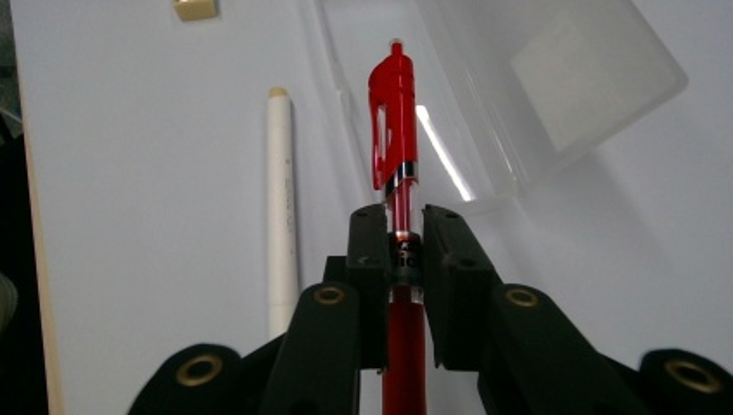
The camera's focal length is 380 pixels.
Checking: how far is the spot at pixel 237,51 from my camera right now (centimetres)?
23.2

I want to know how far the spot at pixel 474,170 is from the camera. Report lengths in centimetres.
20.1

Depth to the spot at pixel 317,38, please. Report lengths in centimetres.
23.7

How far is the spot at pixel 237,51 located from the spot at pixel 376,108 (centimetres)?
16.0

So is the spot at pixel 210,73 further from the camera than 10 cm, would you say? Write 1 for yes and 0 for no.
1

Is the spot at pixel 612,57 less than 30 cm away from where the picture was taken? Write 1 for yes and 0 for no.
1

